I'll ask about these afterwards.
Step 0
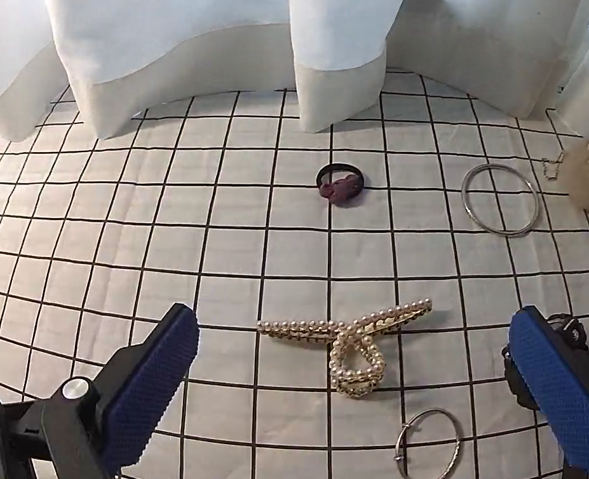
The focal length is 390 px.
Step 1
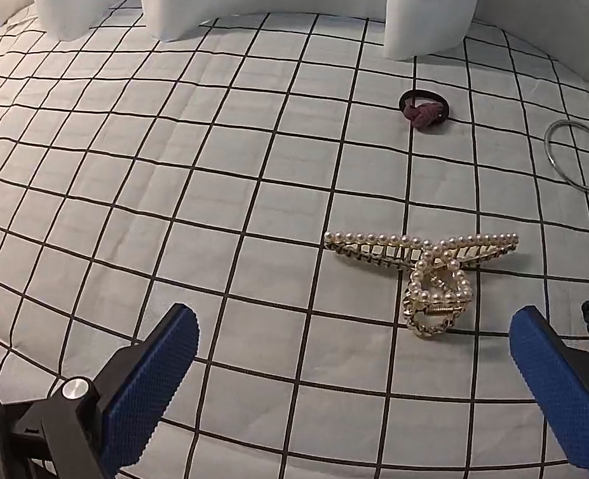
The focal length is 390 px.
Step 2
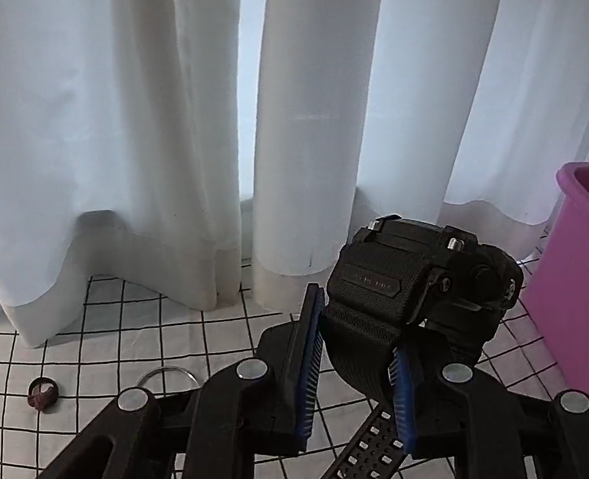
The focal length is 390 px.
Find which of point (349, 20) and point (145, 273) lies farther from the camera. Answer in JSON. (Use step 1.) {"result": "point (349, 20)"}
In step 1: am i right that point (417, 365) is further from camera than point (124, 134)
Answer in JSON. {"result": false}
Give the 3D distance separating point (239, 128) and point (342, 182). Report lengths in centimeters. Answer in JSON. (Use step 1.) {"result_cm": 8.4}
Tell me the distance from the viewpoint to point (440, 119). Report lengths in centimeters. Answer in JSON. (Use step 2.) {"result_cm": 31.6}
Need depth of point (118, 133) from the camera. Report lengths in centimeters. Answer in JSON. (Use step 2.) {"result_cm": 32.7}
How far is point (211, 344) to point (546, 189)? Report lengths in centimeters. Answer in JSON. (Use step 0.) {"result_cm": 30.6}
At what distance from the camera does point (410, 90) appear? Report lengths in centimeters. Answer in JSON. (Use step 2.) {"result_cm": 32.6}
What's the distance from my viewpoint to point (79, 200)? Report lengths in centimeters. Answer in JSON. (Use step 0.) {"result_cm": 31.7}
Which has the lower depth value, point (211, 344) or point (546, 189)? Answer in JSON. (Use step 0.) {"result": "point (211, 344)"}
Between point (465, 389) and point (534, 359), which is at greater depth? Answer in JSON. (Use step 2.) {"result": "point (534, 359)"}
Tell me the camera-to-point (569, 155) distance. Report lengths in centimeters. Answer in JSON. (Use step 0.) {"result_cm": 27.9}
